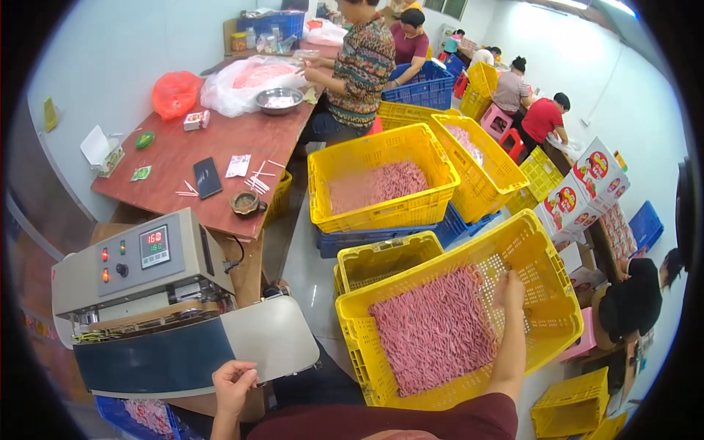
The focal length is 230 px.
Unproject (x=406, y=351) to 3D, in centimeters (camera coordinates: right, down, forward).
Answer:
(18.0, 44.4, 62.0)

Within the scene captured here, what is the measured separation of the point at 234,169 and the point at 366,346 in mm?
640

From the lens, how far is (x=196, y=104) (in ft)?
2.692

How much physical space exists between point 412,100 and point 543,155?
1.193 metres

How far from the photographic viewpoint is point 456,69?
3401mm

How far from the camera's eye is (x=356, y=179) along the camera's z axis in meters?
1.187

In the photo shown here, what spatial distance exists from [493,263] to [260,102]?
1126mm

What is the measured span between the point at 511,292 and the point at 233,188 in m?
0.810

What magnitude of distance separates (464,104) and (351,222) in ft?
9.840

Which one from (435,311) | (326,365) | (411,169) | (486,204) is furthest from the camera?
(411,169)

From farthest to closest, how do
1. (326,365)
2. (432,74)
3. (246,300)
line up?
(432,74) → (246,300) → (326,365)

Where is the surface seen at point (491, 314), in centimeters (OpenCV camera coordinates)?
(50.4, 35.7, 63.6)

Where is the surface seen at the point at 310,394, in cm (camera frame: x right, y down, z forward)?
(-8.5, 38.0, 35.8)

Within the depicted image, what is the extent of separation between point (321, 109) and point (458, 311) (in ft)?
3.829

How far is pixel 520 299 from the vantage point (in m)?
0.406

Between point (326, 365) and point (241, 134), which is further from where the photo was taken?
point (241, 134)

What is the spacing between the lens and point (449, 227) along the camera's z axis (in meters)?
1.204

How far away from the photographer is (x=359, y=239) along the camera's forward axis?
1.047 metres

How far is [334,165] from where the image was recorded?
3.745ft

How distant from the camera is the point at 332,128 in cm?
102.4

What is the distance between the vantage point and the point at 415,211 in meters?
0.911

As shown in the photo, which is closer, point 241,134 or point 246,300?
point 246,300

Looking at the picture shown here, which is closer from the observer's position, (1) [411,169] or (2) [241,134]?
(2) [241,134]
